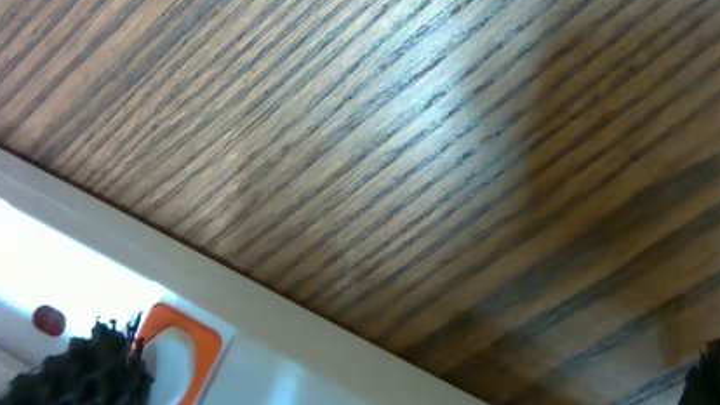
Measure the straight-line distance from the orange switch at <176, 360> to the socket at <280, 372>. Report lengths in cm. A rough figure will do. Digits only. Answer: 2
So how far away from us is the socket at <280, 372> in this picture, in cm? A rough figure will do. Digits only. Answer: 10
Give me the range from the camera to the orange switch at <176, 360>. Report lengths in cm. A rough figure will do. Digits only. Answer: 11
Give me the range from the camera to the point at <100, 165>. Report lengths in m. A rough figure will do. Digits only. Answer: 0.13
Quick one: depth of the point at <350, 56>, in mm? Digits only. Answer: 107
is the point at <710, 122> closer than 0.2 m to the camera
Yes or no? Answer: yes
